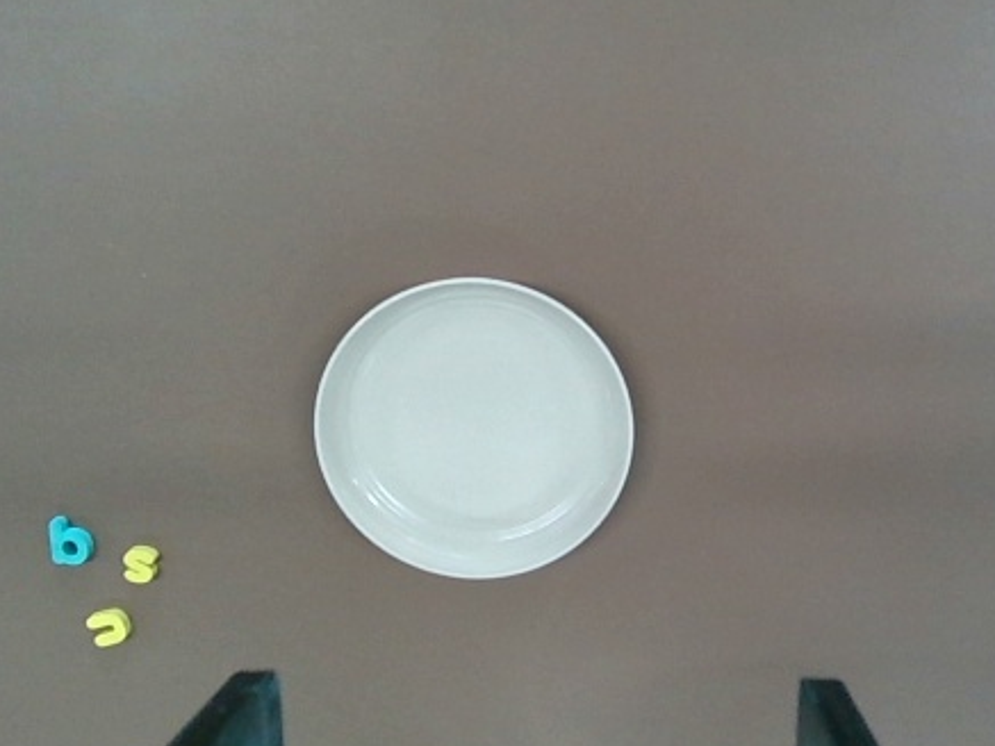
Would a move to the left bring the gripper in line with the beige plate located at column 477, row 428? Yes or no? yes
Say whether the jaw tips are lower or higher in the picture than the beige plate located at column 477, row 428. Lower.
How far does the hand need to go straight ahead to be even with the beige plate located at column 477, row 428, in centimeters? Roughly 40.7 cm.
